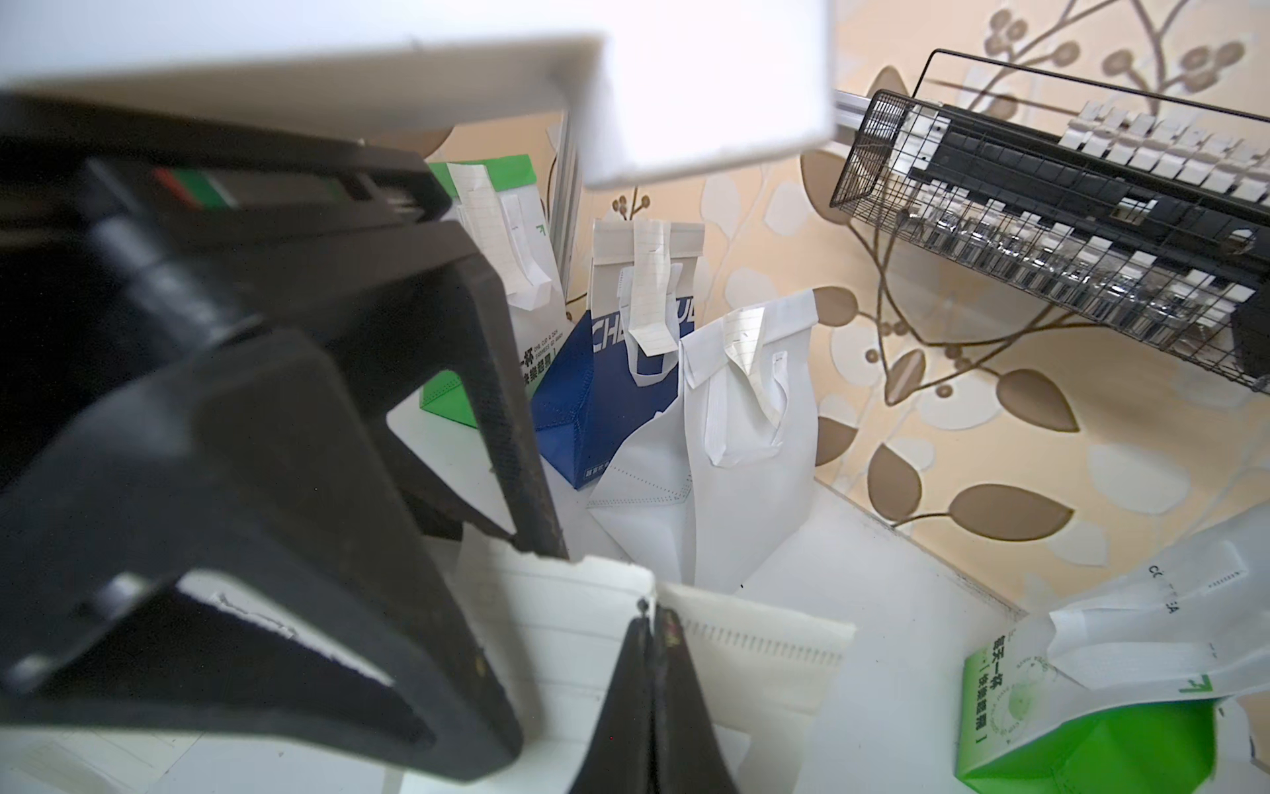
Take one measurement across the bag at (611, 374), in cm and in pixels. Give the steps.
Real span ≈ 28.5 cm
Opposite edges: (572, 485), (667, 222)
Span in the image = √((667 - 572)² + (485 - 222)²) = 280 px
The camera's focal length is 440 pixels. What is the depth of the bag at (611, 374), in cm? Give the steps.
Distance from the camera = focal length · real span / span in the image = 440 · 28.5 / 280 = 44.8 cm
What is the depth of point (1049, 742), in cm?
30.9
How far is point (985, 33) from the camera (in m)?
0.440
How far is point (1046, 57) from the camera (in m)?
0.421
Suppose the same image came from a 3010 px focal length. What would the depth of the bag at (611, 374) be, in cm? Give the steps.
Distance from the camera = focal length · real span / span in the image = 3010 · 28.5 / 280 = 306.4 cm
